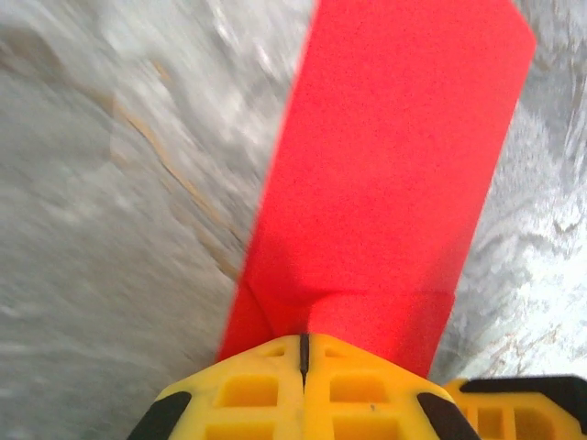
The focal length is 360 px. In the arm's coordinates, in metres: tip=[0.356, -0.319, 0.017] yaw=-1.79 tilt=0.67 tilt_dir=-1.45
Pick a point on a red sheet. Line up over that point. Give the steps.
Red sheet: at (408, 87)
Where the gripper would land: (296, 350)
Gap right in the picture ≈ 0.037 m
Gap up in the picture ≈ 0.068 m
Picture right, in the arm's axes = (cos(yaw), sin(yaw)) = (cos(-1.79), sin(-1.79)) = (-0.217, -0.976)
Picture up, in the arm's axes = (-sin(yaw), cos(yaw)) = (0.976, -0.217)
Move = gap right × picture right + gap up × picture up = 0.037 × (-0.217, -0.976) + 0.068 × (0.976, -0.217) = (0.058, -0.051) m
Target = tip + move = (0.356, -0.319) + (0.058, -0.051) = (0.414, -0.370) m
Distance to move = √(0.058² + (-0.051)²) = 0.077 m
Already lined up (within 0.02 m)? 0.077 ≥ 0.02, so no
